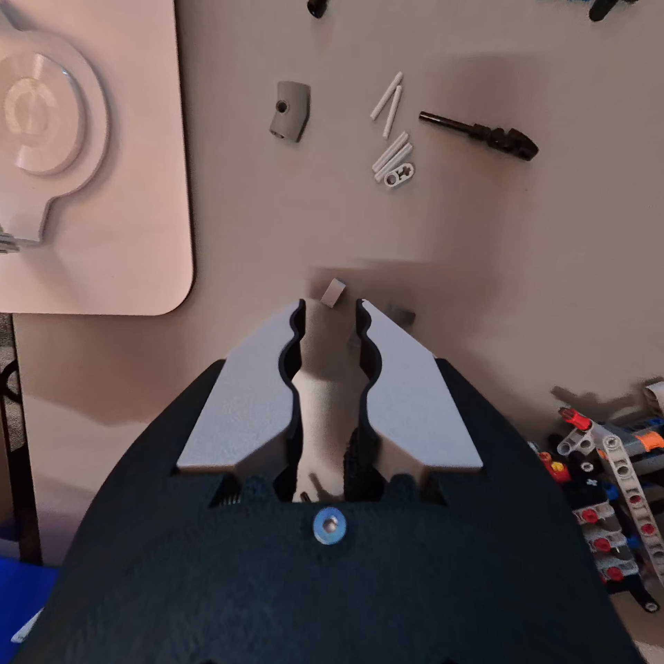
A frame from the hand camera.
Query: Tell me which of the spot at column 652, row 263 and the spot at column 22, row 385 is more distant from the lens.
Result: The spot at column 22, row 385 lies farther out.
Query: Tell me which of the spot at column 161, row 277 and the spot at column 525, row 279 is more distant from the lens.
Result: The spot at column 161, row 277 lies farther out.
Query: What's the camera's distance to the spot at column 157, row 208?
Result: The depth is 6.5 inches.
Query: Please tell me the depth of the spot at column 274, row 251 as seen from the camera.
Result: Somewhere near 6.5 inches.
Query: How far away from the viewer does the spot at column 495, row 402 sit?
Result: Estimated at 6.4 inches.
